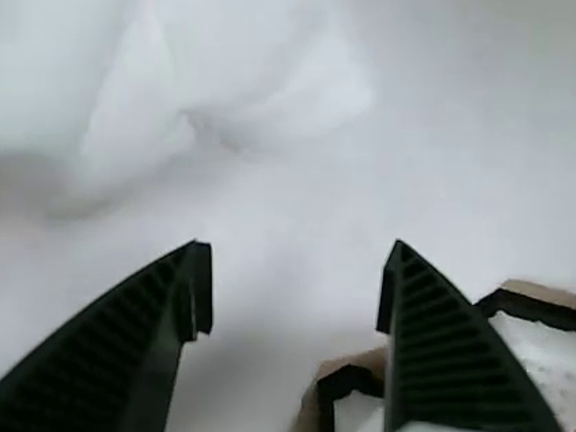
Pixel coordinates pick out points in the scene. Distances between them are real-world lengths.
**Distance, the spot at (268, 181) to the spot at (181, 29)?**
4.8cm

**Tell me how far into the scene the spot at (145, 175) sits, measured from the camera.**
16.1cm

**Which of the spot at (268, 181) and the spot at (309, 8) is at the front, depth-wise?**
the spot at (309, 8)

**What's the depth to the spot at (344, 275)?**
19.1cm

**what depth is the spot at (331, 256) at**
18.6cm

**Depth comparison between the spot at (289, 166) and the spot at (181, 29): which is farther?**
the spot at (289, 166)

